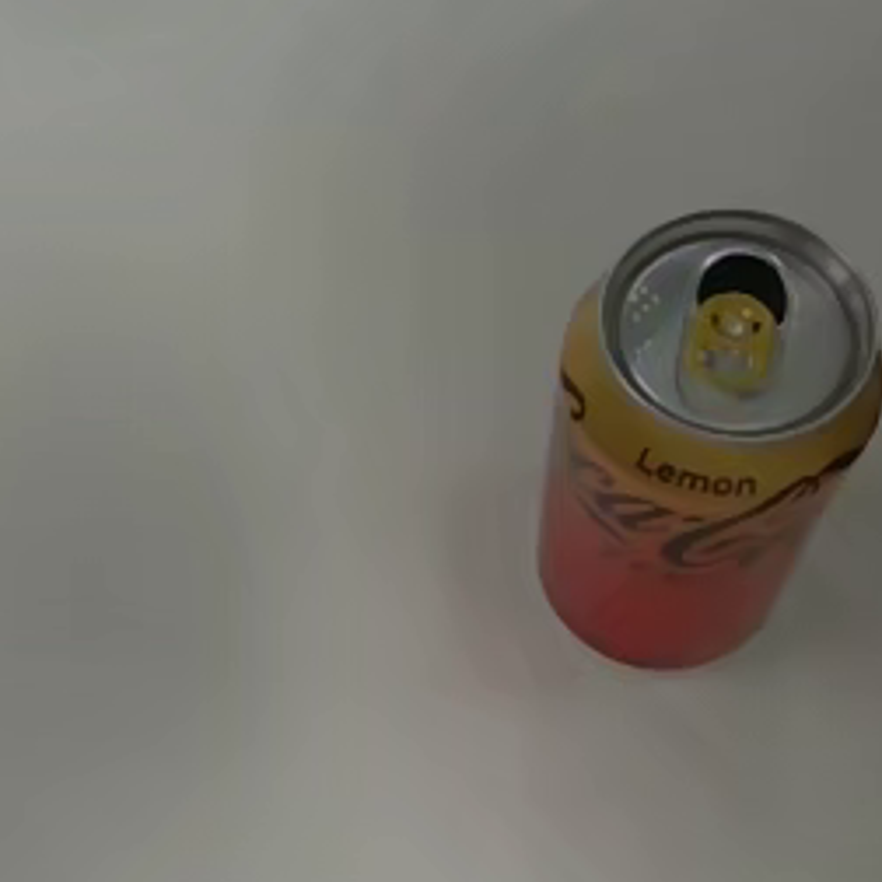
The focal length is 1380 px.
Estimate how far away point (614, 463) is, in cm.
27.9
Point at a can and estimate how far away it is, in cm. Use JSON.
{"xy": [698, 414], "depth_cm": 26.7}
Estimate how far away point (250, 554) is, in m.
0.393
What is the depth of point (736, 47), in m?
0.453
